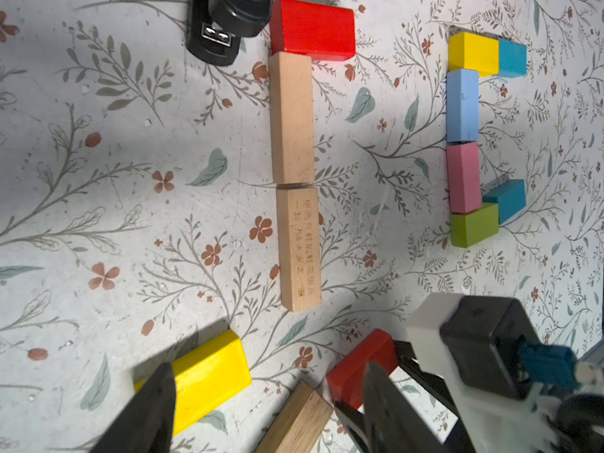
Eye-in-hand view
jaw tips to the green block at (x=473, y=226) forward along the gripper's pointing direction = 20.0 cm
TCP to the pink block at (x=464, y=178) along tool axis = 20.8 cm
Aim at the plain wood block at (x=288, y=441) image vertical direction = down
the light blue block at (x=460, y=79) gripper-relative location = 17.4 cm to the right, 4.6 cm up and 23.9 cm forward
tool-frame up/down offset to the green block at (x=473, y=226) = 7.4 cm down
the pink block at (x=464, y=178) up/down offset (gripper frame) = 3.1 cm down
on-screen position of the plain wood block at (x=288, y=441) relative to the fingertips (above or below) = below
